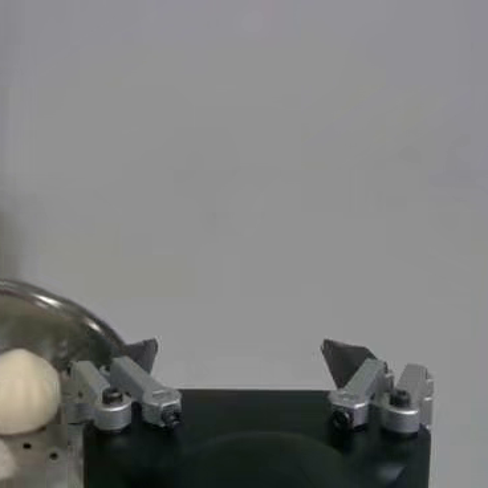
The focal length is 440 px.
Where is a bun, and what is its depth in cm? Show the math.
Location: (9, 389)
Edge pixels: (10, 350), (10, 434)
Span in the image = 434 - 350 = 84 px
Actual span ≈ 6.6 cm
Depth = focal length × actual span / span in the image = 440 × 6.6 / 84 = 34.6 cm
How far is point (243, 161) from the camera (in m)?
0.580
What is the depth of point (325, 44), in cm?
51.6
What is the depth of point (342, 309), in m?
0.481
